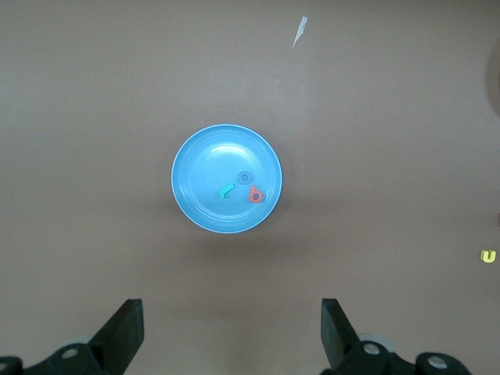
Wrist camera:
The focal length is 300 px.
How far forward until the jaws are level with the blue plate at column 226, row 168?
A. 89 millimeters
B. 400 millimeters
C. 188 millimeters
B
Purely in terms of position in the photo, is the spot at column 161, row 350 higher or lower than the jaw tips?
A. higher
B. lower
B
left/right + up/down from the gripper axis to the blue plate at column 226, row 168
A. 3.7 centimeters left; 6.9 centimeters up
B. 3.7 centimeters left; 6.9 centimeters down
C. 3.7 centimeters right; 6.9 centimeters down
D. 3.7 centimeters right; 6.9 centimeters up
A
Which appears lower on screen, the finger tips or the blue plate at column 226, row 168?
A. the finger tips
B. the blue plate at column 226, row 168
A
